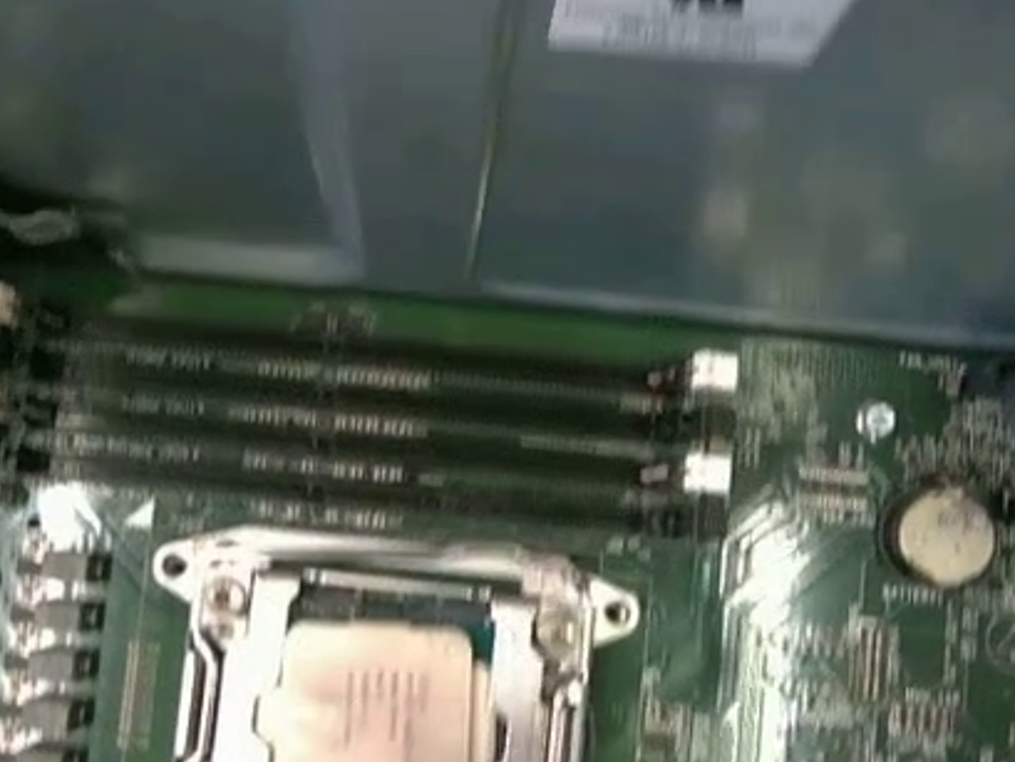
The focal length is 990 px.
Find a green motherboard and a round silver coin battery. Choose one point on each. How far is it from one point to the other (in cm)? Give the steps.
Green motherboard: pixel (825, 716), depth ≈ 20.7 cm
Round silver coin battery: pixel (941, 529), depth ≈ 20.4 cm
Offset in the image plane ≈ 4.6 cm
Depth offset = 20.7 - 20.4 = 0.3 cm
Total distance = √(offset in the image plane² + depth offset²) = √(4.6² + 0.3²) = 4.6 cm
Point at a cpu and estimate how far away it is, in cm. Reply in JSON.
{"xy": [380, 726], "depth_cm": 20.0}
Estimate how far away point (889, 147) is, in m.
0.131
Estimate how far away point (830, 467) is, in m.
0.212
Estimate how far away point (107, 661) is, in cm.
21.0
